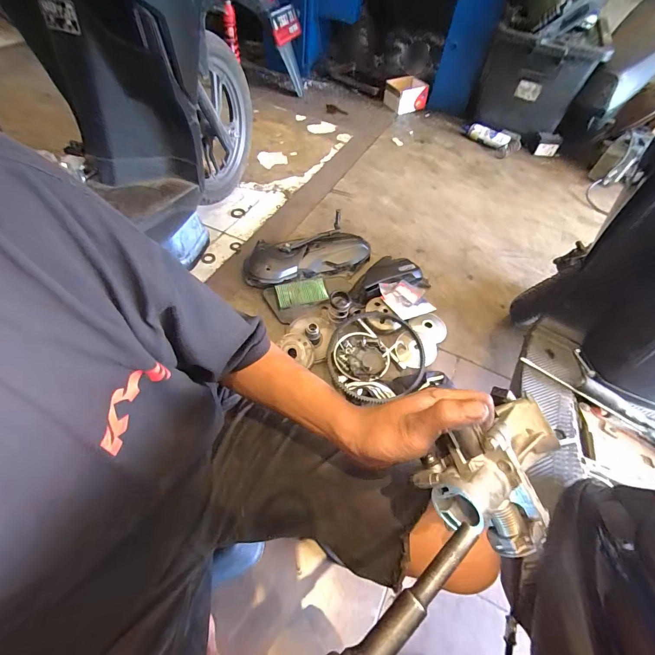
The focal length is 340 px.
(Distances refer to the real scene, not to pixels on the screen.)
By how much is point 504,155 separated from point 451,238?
0.734m

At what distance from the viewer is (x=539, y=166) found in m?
1.701

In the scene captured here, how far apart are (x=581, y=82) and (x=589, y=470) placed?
6.090ft

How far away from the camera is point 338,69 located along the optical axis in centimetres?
194.7

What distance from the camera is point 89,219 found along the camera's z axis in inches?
7.17

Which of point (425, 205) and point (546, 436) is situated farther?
point (425, 205)

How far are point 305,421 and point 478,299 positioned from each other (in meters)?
0.975

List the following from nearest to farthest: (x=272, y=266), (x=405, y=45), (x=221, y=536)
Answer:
1. (x=221, y=536)
2. (x=272, y=266)
3. (x=405, y=45)

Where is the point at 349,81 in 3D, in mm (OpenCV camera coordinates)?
(136, -1498, 2070)

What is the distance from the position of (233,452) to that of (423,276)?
91.4cm

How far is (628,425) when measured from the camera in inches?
22.83

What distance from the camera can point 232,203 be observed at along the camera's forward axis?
141.4 centimetres

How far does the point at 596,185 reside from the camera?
160.4 centimetres

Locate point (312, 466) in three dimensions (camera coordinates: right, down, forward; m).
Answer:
(-0.019, 0.173, 0.425)

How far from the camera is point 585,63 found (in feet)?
4.862

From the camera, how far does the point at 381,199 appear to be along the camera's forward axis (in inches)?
57.41

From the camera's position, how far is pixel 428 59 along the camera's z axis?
7.122 ft

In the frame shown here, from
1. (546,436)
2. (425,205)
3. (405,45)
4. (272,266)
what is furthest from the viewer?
(405,45)

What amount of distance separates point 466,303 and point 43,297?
44.71 inches

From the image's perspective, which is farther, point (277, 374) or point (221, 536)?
point (221, 536)

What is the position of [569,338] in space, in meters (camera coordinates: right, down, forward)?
(0.491, 0.022, 0.692)

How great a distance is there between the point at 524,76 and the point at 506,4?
294mm

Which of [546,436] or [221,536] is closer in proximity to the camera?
[546,436]
